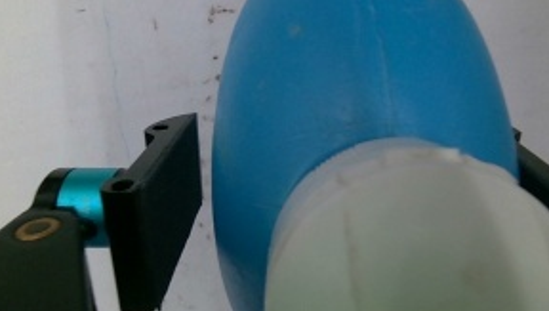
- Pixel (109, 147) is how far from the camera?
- 23.1cm
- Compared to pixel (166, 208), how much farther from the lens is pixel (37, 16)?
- 13.0cm
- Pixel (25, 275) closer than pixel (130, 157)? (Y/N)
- Y
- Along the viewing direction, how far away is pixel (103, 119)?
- 22.8cm
